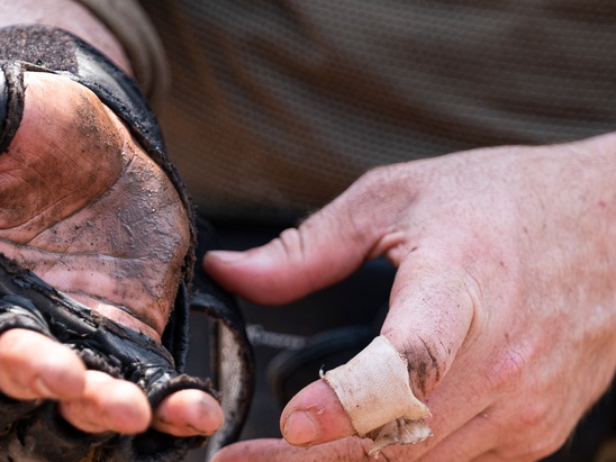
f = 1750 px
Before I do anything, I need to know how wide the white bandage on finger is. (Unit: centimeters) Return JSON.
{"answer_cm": 2.2}
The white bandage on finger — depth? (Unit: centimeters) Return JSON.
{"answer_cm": 53.9}
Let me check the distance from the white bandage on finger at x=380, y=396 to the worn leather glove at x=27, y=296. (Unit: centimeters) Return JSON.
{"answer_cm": 11.3}
